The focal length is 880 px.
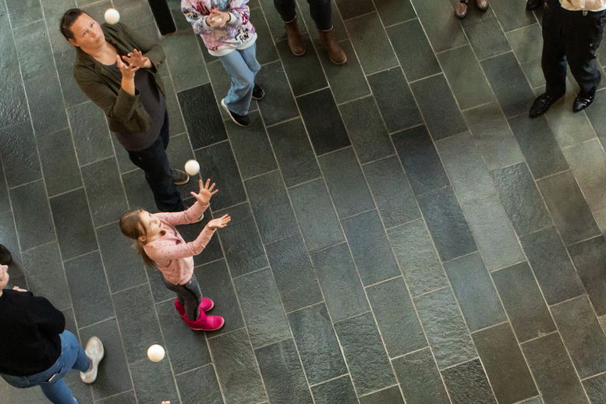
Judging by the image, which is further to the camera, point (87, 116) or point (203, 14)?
point (87, 116)

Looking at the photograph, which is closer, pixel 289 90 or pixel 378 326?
pixel 378 326

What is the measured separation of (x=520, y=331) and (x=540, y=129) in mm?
1485

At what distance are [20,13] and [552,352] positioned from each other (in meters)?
4.65

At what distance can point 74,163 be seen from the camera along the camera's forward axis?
621 cm

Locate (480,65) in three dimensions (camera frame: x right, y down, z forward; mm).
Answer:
(1255, -960, 6181)

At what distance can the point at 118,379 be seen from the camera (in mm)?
5345

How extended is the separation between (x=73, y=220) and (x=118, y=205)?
1.01 feet

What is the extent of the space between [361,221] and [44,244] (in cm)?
207

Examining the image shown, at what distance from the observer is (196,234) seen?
5851 mm

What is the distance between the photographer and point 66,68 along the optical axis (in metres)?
6.63

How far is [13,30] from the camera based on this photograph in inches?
271

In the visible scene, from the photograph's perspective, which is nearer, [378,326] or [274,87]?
[378,326]

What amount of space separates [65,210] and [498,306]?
9.57ft

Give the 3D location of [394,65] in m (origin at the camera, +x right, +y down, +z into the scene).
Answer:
(0.66, -0.96, 6.27)

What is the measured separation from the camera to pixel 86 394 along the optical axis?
5338 mm

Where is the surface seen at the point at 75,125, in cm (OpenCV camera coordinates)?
(-156, -52, 636)

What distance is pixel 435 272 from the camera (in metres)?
5.42

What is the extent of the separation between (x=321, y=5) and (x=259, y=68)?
1.94 feet

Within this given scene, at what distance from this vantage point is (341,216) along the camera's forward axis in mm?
5711

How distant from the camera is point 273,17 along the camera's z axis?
6.64m
